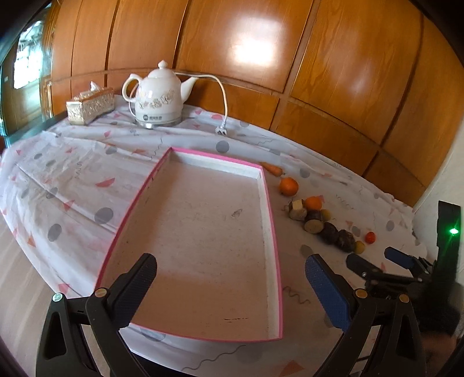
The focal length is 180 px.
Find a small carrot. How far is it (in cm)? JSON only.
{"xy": [273, 169], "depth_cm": 40.1}
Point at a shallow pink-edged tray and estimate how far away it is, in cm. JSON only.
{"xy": [273, 220], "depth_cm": 24.2}
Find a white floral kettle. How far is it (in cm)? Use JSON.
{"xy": [157, 96], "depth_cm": 38.7}
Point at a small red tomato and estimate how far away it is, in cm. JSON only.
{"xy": [370, 237], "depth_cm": 31.4}
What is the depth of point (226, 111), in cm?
42.7
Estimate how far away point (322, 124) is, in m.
0.48
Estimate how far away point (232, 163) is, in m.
0.34
